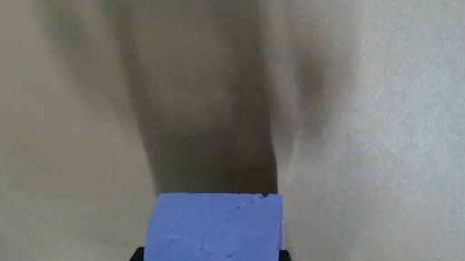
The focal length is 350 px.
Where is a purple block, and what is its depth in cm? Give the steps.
Location: (210, 243)
Edges: (146, 239), (282, 245)
Span in the image = √((282 - 146)² + (245 - 239)²) = 136 px
Actual span ≈ 5.5 cm
Depth = focal length × actual span / span in the image = 350 × 5.5 / 136 = 14.2 cm
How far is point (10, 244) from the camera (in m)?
0.265
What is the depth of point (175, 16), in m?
0.158
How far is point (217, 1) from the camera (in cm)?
15.1
